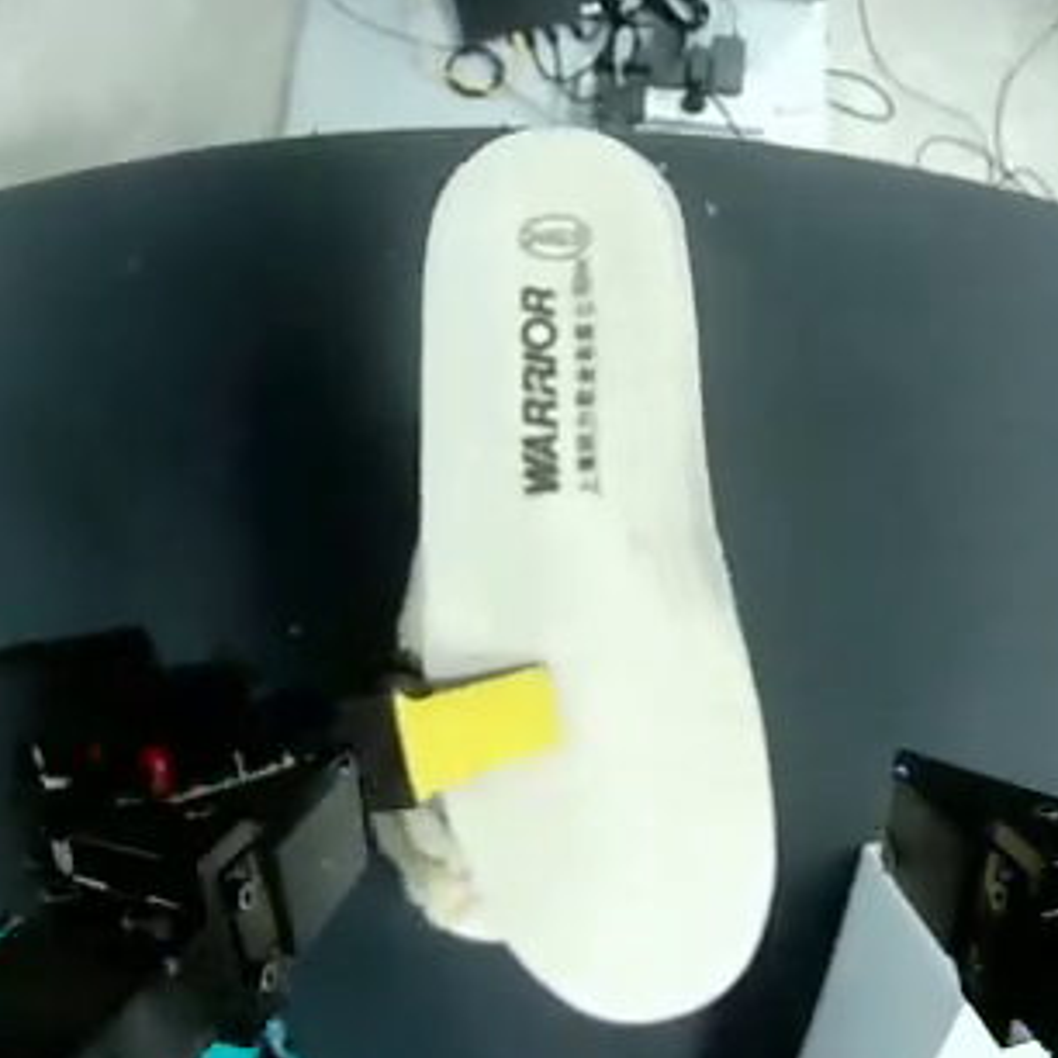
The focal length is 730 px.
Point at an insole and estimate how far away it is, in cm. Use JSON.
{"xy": [582, 530], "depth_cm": 17.3}
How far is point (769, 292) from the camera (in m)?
0.34
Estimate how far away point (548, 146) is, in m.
0.17
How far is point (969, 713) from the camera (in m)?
0.38
